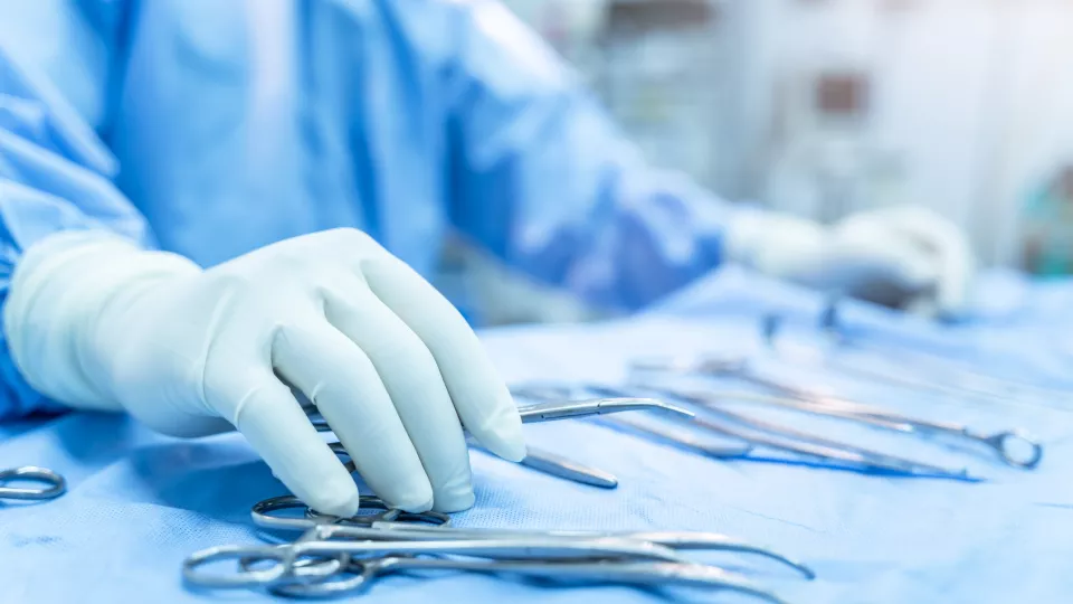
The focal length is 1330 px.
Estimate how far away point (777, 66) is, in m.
1.278
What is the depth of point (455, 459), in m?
0.449
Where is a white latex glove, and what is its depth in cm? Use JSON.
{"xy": [863, 255], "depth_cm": 88.8}
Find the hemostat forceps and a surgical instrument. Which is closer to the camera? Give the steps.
Hemostat forceps: pixel (842, 408), depth ≈ 57.9 cm
Surgical instrument: pixel (443, 531), depth ≈ 41.4 cm
Compare the depths: 41.4 < 57.9
Answer: surgical instrument
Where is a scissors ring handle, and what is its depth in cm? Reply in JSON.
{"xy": [241, 575], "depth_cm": 39.5}
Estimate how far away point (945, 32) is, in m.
1.229
